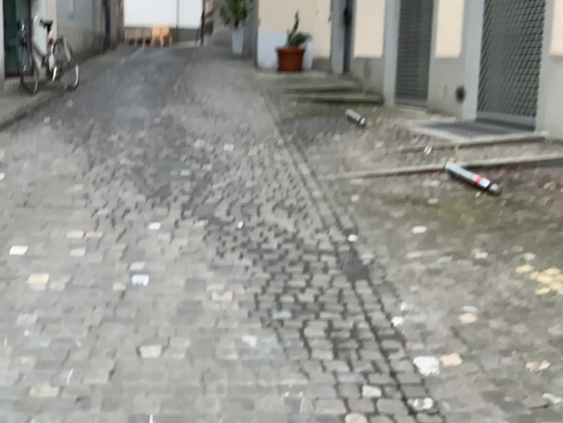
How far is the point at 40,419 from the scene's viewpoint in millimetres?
2665

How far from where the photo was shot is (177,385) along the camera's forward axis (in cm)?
294

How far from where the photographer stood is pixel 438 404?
2908mm

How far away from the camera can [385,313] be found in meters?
3.70

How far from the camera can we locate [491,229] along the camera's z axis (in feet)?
15.8

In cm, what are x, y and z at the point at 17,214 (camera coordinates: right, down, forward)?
(-162, 2, 495)

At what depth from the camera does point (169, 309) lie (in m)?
3.61

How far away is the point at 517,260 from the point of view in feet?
14.0

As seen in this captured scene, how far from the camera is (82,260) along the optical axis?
416 centimetres

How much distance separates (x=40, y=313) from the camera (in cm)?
349

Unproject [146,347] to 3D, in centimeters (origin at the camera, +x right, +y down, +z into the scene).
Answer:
(-54, 54, 323)

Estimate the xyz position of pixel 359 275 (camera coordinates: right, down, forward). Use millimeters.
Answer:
(393, 326, 4168)
